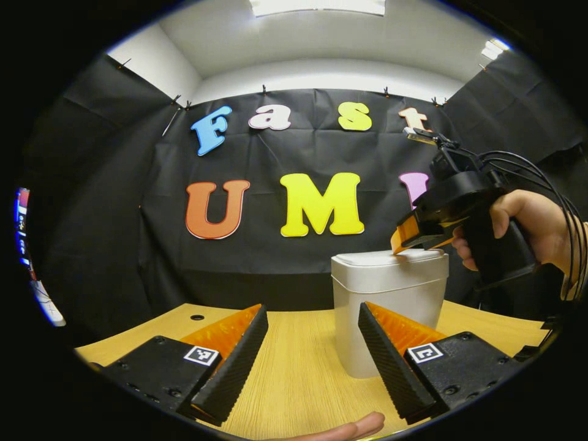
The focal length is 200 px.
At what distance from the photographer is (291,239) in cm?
72.8

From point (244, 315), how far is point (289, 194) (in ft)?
2.22

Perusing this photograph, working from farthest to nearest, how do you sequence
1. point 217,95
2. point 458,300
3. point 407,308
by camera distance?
1. point 217,95
2. point 458,300
3. point 407,308

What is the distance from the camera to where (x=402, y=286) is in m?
0.22

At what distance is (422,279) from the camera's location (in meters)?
0.22

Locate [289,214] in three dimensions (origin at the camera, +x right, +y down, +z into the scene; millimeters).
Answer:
(-18, -25, 751)

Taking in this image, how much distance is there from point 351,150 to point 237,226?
0.64 m

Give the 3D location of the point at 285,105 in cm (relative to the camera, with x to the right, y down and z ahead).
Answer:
(-6.9, -72.2, 91.4)

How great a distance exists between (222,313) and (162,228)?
47.0 cm

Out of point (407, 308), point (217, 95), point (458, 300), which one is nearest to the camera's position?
point (407, 308)

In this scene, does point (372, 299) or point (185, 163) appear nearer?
point (372, 299)

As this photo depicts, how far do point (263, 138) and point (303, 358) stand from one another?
941mm

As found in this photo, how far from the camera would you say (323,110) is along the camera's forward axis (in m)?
0.90

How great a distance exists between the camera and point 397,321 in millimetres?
99

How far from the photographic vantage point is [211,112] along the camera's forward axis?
89.3 cm

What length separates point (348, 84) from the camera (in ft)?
3.27

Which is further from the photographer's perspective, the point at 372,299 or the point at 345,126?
the point at 345,126

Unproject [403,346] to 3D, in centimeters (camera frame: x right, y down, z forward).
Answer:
(5.5, 7.5, 7.0)

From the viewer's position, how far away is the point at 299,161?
2.677ft

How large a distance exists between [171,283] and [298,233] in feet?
1.95

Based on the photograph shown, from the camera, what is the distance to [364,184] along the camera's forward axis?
2.620 ft

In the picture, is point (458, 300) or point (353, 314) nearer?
point (353, 314)

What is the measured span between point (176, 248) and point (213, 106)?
0.92m
